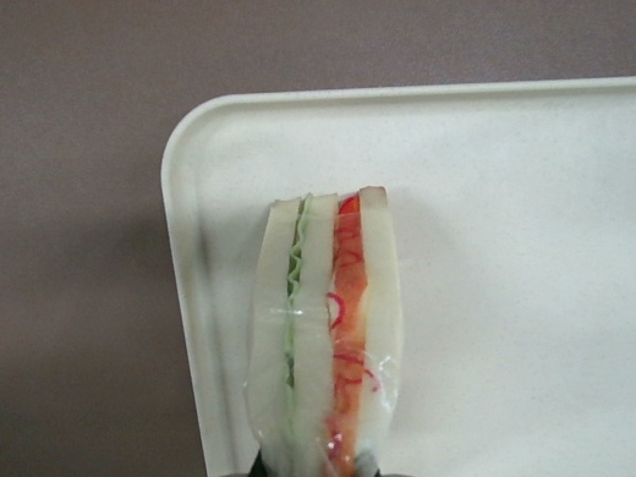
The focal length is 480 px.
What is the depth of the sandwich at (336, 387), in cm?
13.7
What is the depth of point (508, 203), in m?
0.211
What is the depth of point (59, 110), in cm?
19.9
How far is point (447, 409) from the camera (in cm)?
23.9
